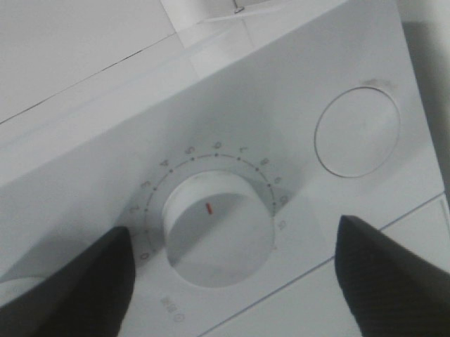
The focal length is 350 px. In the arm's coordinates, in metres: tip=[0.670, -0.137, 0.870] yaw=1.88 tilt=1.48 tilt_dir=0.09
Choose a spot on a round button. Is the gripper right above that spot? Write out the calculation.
Round button: pixel (358, 126)
Spot straight below the gripper: (241, 240)
Offset right in the image: about -0.018 m (as if seen from straight overhead; perspective puts the point's pixel right of the landing spot)
Offset up in the image: about -0.014 m (as if seen from straight overhead; perspective puts the point's pixel above the landing spot)
Image right, in the arm's axes = (cos(yaw), sin(yaw)) = (cos(1.88), sin(1.88)) = (-0.304, 0.953)
Image up, in the arm's axes = (-sin(yaw), cos(yaw)) = (-0.953, -0.304)
Move = offset right * image right + offset up * image up = -0.018 * (-0.304, 0.953) + (-0.014) * (-0.953, -0.304) = (0.019, -0.013) m
Target = tip + move = (0.670, -0.137) + (0.019, -0.013) = (0.689, -0.150) m
Length of the move = sqrt(0.019^2 + (-0.013)^2) = 0.023 m
Lined up (within 0.02 m)? 0.023 >= 0.02, so no
